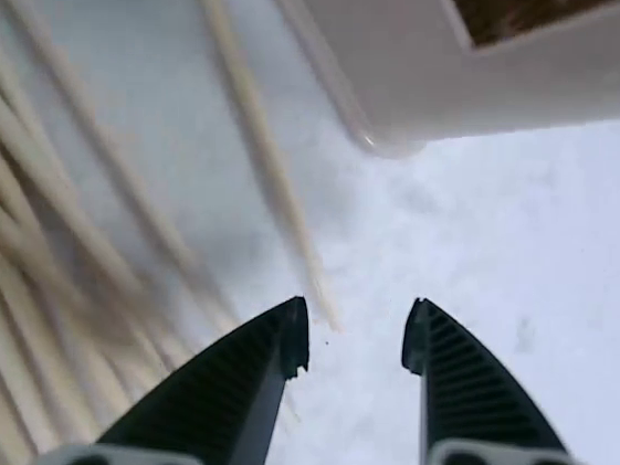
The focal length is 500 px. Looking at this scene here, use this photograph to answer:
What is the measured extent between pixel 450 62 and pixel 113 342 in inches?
4.26

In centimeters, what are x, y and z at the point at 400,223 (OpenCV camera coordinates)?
(3.1, -0.3, 16.7)

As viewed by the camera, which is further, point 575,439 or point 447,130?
point 575,439

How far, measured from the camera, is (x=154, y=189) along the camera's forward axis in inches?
5.28

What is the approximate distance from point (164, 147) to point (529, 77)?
0.091 metres

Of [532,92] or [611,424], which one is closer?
[532,92]

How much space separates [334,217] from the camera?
0.157m

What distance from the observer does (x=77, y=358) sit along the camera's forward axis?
5.10 inches

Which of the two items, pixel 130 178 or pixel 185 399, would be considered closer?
pixel 185 399

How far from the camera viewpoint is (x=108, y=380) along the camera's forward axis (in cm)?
13.3

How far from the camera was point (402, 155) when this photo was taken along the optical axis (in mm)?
165

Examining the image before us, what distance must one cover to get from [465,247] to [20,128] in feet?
0.465

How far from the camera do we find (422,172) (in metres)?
0.170

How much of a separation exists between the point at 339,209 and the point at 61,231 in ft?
0.254

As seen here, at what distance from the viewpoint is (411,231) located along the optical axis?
0.170m

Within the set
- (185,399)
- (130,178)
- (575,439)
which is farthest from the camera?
(575,439)

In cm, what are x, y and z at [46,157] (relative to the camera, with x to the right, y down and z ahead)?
(-6.3, -1.8, 12.3)

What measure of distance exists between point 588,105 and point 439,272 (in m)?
0.093

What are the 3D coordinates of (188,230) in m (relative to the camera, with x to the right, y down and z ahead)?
(-0.033, -0.001, 0.138)

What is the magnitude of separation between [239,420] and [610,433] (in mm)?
209

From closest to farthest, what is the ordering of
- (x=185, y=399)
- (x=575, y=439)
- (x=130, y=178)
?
1. (x=185, y=399)
2. (x=130, y=178)
3. (x=575, y=439)

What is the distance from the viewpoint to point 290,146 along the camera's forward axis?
5.86 inches

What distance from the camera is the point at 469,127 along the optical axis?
122mm
